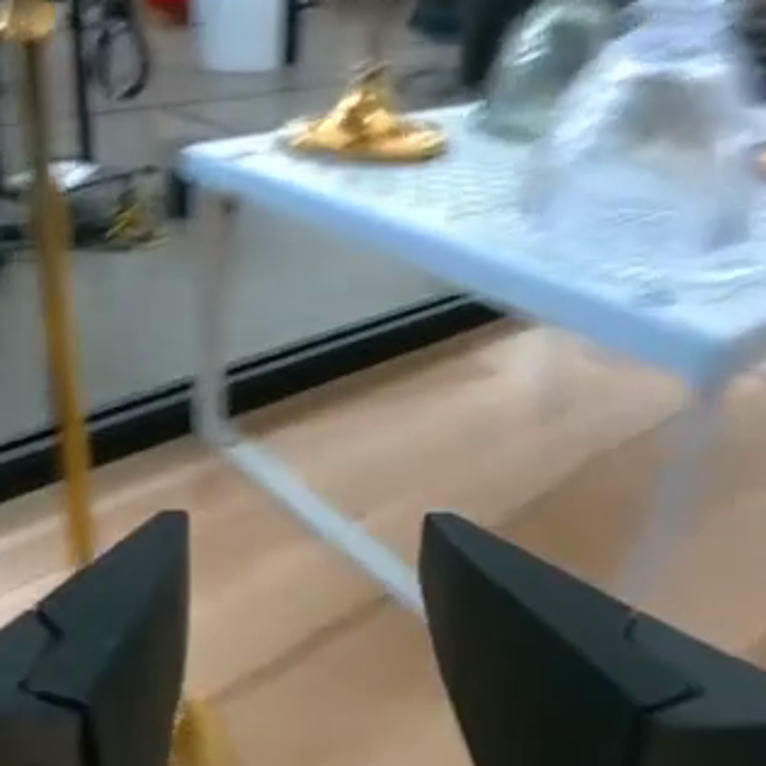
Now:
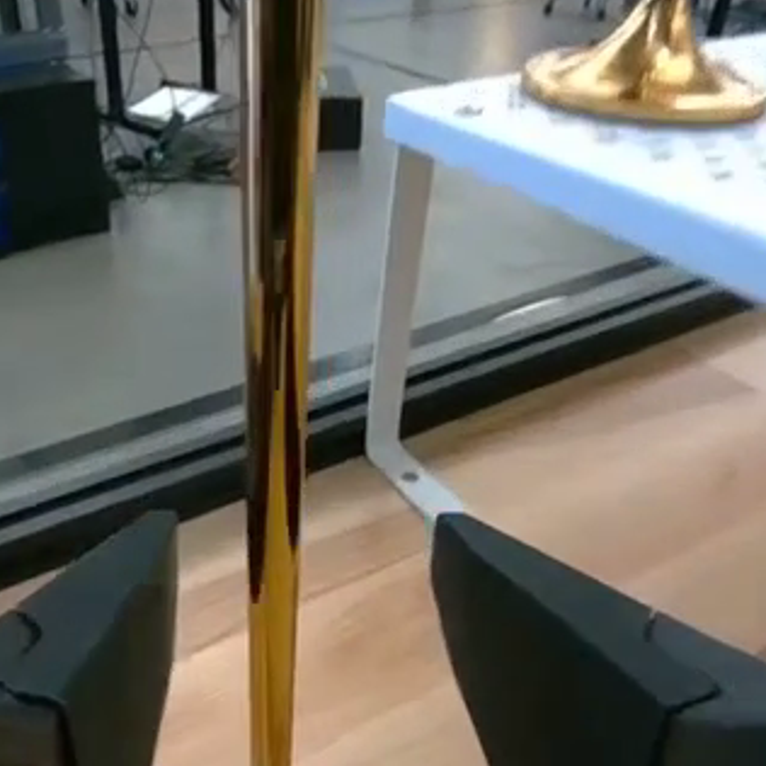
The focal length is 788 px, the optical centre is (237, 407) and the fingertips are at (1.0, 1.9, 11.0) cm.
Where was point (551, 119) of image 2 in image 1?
[302, 162]
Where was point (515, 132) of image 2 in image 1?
[277, 171]
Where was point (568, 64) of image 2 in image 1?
[314, 122]
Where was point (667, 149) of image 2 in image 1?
[382, 180]
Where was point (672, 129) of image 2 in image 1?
[385, 167]
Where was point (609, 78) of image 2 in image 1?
[340, 132]
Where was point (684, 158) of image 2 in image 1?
[395, 187]
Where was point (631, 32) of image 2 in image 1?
[355, 101]
